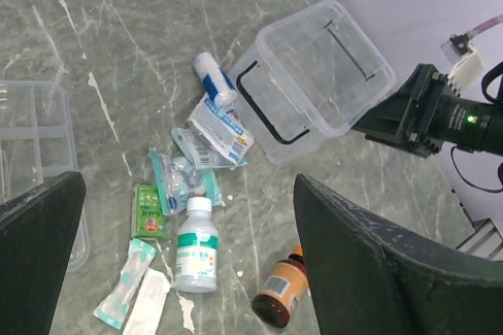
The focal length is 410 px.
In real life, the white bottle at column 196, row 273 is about 4.0 inches long.
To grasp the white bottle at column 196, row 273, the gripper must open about 1.7 inches.
